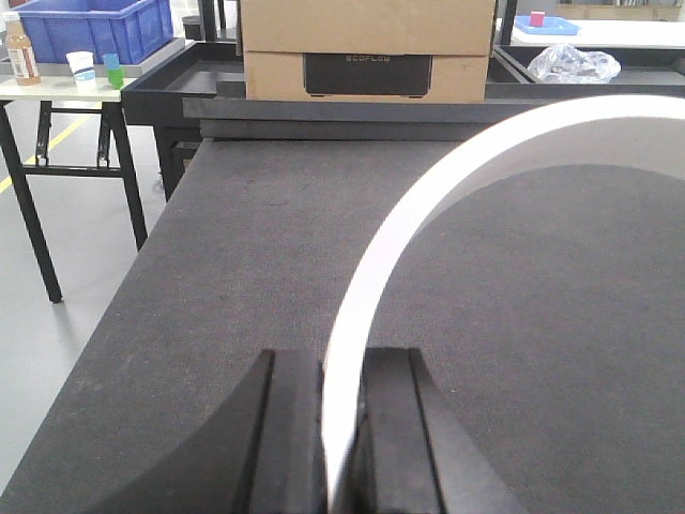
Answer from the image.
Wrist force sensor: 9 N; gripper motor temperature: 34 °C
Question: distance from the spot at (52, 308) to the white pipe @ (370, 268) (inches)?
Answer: approx. 85.4 in

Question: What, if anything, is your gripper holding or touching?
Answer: It appears to be holding a curved white tube or ring between its dark fingers.

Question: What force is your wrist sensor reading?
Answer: 9 N

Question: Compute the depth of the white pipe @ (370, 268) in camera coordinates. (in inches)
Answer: approx. 4.2 in

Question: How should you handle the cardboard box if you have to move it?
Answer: Support it from both sides and keep it level

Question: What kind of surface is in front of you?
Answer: A dark grey, flat tabletop

